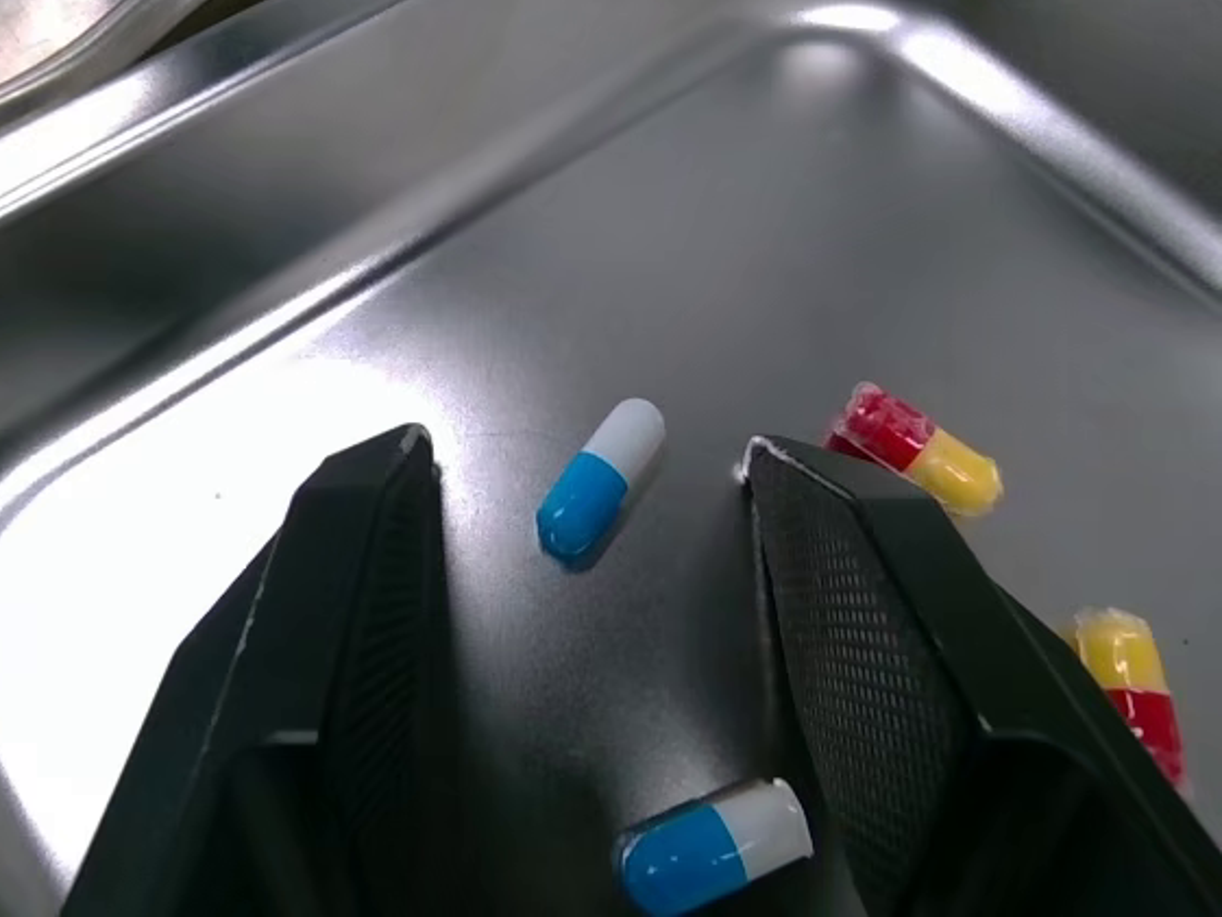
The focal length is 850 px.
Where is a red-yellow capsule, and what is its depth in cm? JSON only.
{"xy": [922, 451], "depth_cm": 10.1}
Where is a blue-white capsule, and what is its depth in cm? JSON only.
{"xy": [600, 480], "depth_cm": 10.3}
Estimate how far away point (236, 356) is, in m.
0.113
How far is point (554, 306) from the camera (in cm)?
11.8
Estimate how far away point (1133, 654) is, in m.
0.089
